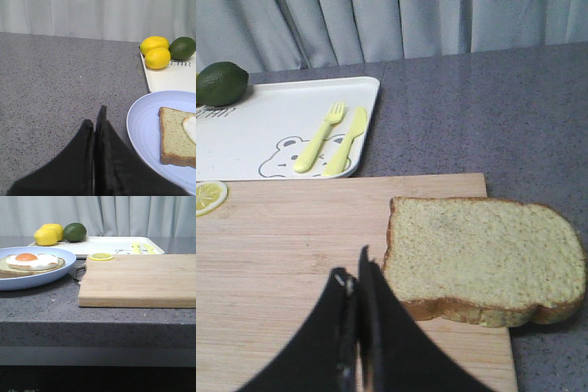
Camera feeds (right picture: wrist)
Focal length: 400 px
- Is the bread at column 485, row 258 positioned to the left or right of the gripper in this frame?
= right
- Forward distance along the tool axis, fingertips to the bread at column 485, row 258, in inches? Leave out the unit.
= 6.0
